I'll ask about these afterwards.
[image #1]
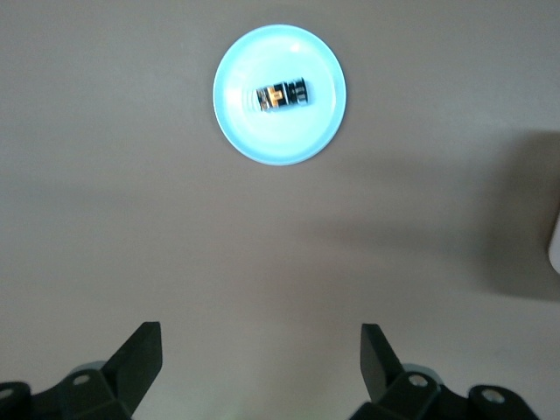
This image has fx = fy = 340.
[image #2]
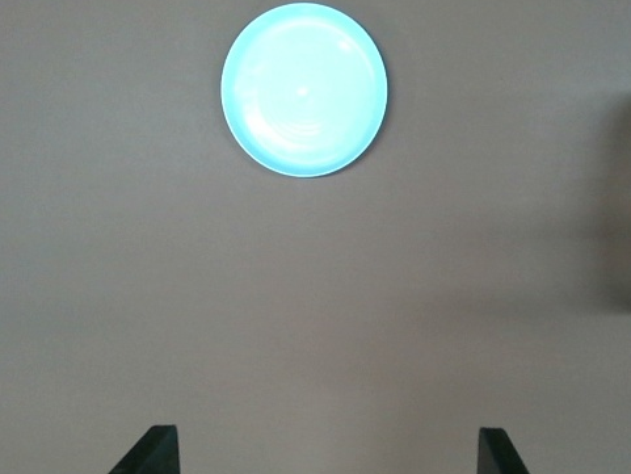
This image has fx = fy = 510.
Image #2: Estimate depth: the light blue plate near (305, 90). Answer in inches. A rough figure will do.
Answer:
23
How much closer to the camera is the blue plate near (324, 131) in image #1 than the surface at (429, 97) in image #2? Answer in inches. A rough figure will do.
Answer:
3
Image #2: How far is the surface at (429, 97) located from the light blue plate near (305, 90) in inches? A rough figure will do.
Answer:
6
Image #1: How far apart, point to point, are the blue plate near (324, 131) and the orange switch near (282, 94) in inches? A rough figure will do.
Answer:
3
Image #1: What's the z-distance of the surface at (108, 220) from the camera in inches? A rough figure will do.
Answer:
22
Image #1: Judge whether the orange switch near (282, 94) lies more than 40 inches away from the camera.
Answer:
no
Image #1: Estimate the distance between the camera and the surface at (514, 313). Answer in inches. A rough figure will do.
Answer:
22
